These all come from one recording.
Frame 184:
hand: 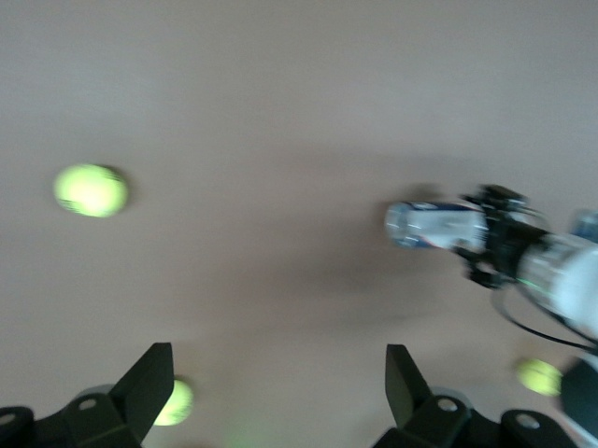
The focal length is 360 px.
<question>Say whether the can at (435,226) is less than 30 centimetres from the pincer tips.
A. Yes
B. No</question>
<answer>B. No</answer>
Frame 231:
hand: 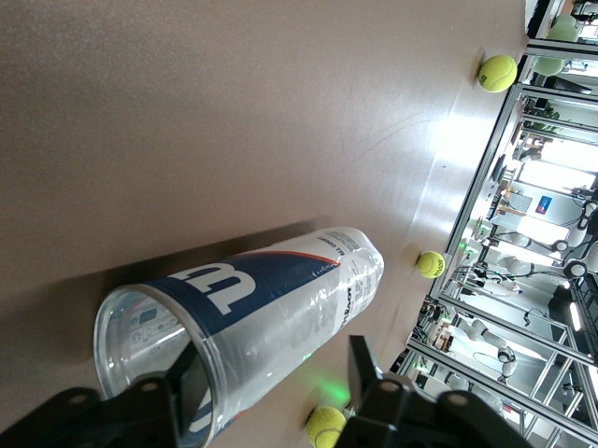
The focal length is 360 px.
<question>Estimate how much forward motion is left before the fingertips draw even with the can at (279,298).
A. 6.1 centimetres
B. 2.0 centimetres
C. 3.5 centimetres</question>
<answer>B. 2.0 centimetres</answer>
